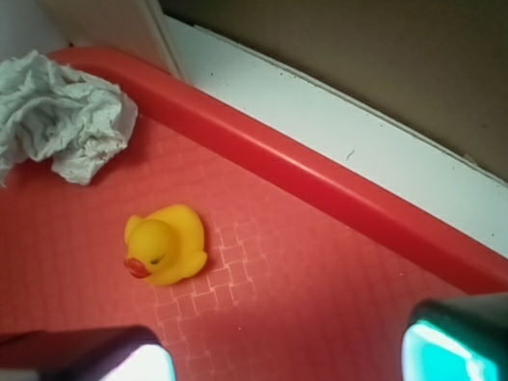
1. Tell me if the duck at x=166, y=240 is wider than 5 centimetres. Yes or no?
No
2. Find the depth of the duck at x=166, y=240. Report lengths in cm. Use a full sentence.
The duck at x=166, y=240 has a depth from the camera of 11.4 centimetres.
